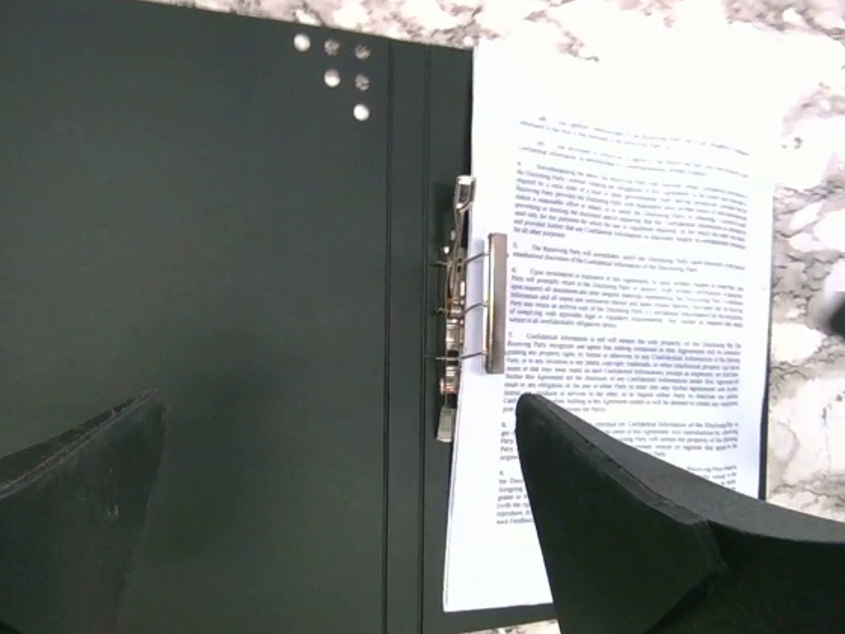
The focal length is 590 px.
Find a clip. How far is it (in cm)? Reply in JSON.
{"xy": [454, 263], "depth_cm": 30.1}
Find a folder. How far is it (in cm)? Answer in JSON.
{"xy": [192, 204], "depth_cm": 27.0}
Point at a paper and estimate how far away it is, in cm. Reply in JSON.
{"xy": [622, 180], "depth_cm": 33.3}
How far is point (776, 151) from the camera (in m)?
0.37
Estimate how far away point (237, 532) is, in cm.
27.9
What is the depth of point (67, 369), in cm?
25.7
